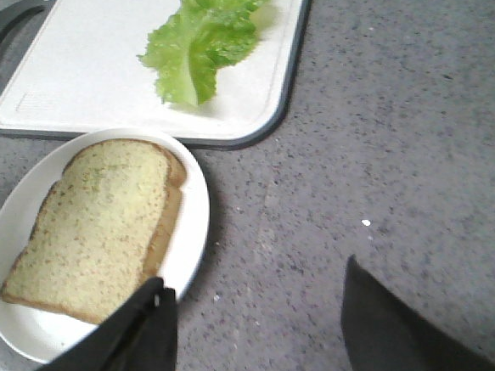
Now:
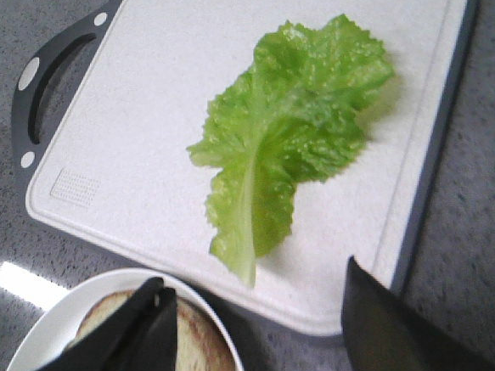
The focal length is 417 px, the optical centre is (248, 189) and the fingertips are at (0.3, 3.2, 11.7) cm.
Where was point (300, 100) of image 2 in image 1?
[215, 14]
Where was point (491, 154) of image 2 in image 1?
[327, 40]
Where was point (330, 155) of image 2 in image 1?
[237, 49]
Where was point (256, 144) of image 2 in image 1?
[188, 43]
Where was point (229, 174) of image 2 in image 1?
[170, 64]
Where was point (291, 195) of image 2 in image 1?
[214, 74]
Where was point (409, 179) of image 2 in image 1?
[284, 55]
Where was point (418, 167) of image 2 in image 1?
[288, 48]
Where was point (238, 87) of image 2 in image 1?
[169, 23]
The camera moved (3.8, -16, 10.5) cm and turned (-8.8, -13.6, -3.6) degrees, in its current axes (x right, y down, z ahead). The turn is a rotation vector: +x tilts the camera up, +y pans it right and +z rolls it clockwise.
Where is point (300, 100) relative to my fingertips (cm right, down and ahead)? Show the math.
In image 1: (215, 14)
Lens distortion: small
With the camera's turn undone = (215, 14) rotated by (8.8, 13.6, 3.6) degrees = (331, -69)
Disparity in y = -69 - 100 = -169 px
Pixels from centre = -69 - 189 = -258 px
Depth = (focal length * move down - pixels from centre * move ahead) / disparity = (417 * (-16) - (-258) * 10.5) / (-169) = (-6672 - (-2709)) / (-169) = -3963 / (-169) = 23.4 cm
Right of the camera = (x - centre x) * depth / focal length = (300 - 248) * 23.4 / 417 = 2.9 cm
Down from the camera = (y - centre y) * depth / focal length = (100 - 189) * 23.4 / 417 = -5.0 cm
From the fingertips = (right, down, depth) - fingertips = (2.9, -5.0, 23.4) - (0.3, 3.2, 11.7) = (2.6, -8.2, 11.7) cm
Between the fingers? no
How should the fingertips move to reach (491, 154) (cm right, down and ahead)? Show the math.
In image 1: (327, 40)
Lens distortion: small
With the camera's turn undone = (327, 40) rotated by (8.8, 13.6, 3.6) degrees = (460, -44)
Disparity in y = -44 - 154 = -198 px
Pixels from centre = -44 - 189 = -233 px
Depth = (focal length * move down - pixels from centre * move ahead) / disparity = (417 * (-16) - (-233) * 10.5) / (-198) = (-6672 - (-2446.5)) / (-198) = -4225.5 / (-198) = 21.3 cm
Right of the camera: about 12.2 cm
Down from the camera: about -1.8 cm
From the fingertips = (right, down, depth) - fingertips = (12.2, -1.8, 21.3) - (0.3, 3.2, 11.7) = (11.9, -5.0, 9.6) cm
Between the fingers? no
